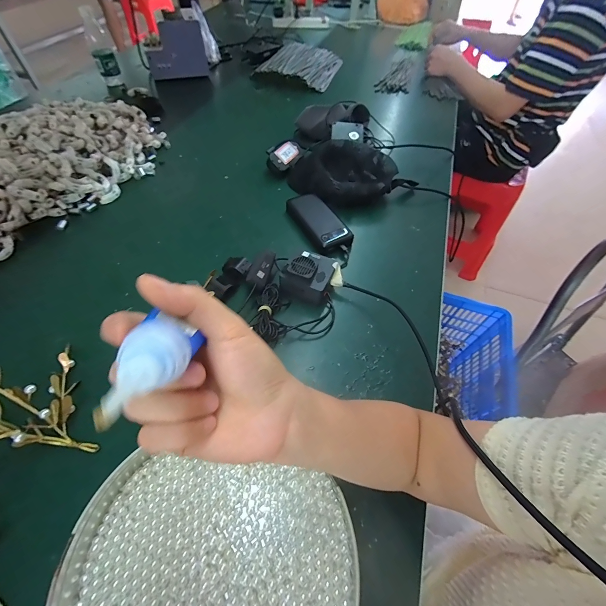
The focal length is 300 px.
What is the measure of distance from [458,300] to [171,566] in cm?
93.2

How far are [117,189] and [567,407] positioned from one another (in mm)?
1220

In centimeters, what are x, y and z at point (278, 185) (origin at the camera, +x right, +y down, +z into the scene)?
(-5.6, -26.6, 67.2)

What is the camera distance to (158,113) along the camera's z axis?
0.846 m

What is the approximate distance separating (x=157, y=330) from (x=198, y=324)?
3.3 centimetres

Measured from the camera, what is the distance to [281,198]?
65.4 cm

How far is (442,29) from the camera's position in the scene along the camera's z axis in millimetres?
1163

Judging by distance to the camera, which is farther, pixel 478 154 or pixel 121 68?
pixel 478 154

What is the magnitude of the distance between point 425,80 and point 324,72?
0.348 m

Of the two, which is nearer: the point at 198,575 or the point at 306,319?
the point at 198,575

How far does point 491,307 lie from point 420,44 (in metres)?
1.103

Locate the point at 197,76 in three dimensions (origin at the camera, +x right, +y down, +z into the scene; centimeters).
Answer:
(-35.2, -75.6, 98.7)

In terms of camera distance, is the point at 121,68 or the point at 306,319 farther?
the point at 121,68

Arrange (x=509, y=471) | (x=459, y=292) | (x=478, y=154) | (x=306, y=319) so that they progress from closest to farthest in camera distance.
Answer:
(x=509, y=471) → (x=306, y=319) → (x=478, y=154) → (x=459, y=292)

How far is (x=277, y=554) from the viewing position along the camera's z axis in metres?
0.301

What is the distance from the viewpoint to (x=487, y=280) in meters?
1.412

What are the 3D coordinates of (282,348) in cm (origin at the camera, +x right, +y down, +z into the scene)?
(-3.1, 6.9, 45.4)

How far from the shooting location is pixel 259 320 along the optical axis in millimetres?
443

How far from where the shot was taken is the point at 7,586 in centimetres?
29.2

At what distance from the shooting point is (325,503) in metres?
0.326

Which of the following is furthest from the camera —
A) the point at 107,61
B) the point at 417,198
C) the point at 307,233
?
the point at 107,61

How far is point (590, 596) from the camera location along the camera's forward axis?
0.536ft

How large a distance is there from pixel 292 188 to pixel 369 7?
140.5cm
